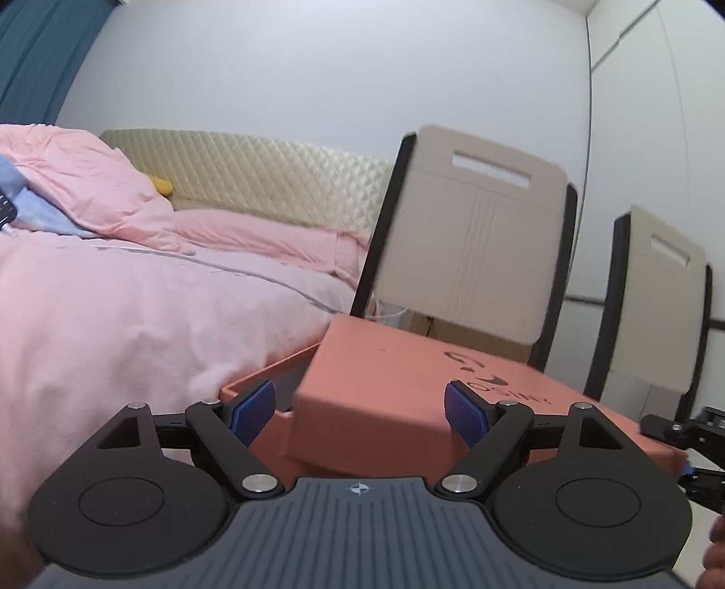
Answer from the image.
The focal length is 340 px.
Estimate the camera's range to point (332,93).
1.366 m

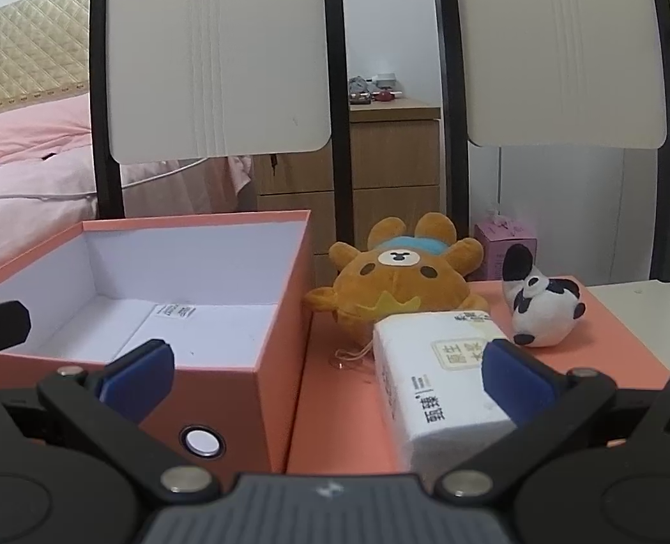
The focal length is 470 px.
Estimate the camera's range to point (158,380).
0.117 m

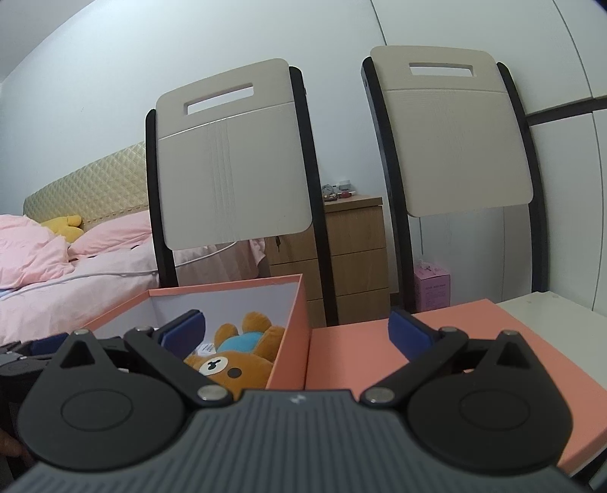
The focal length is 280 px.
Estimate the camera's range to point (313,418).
0.048 m

